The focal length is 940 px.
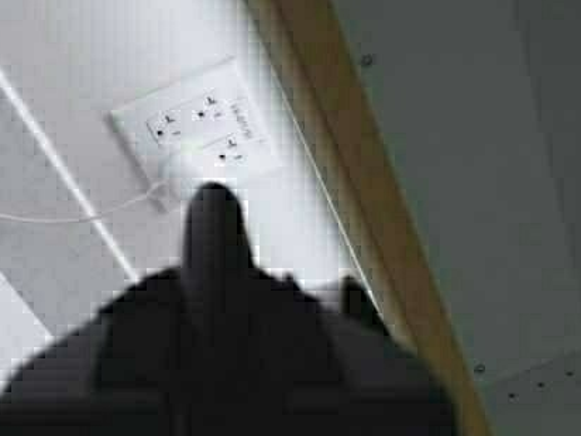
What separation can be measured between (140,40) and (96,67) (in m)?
0.040

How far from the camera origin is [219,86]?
0.744m

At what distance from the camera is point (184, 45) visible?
720mm

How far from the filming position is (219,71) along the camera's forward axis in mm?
737

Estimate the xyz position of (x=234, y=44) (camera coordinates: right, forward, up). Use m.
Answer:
(-0.043, 0.727, 0.133)

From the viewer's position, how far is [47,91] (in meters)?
0.716

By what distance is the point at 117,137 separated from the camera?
752mm

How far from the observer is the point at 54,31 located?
27.22 inches

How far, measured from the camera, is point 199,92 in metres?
0.743

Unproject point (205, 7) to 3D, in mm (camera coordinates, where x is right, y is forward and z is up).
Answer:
(-64, 706, 157)

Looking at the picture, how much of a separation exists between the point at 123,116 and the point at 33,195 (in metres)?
0.096

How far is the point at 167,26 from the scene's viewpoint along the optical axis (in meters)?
0.708

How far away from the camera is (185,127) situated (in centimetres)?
75.9

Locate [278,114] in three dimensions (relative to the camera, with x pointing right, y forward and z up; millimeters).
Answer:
(-10, 766, 83)

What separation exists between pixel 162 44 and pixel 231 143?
104 mm
